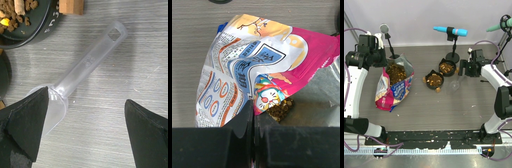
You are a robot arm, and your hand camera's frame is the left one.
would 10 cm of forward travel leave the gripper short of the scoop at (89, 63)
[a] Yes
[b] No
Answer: b
